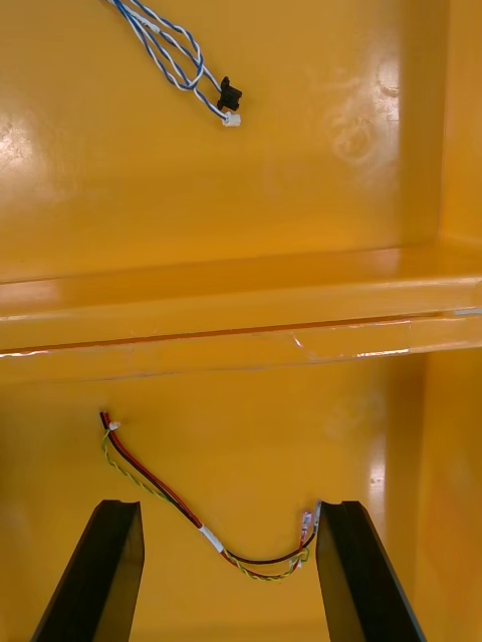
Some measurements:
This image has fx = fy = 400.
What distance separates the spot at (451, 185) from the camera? Its depth is about 20.3cm.
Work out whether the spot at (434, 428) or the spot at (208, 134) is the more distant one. The spot at (434, 428) is deeper.
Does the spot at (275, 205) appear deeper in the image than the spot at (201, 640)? no
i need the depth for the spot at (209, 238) I'd say 21.4cm.
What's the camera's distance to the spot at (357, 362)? 23.3cm or so.
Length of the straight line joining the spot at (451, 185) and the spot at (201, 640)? Close to 35.2cm.
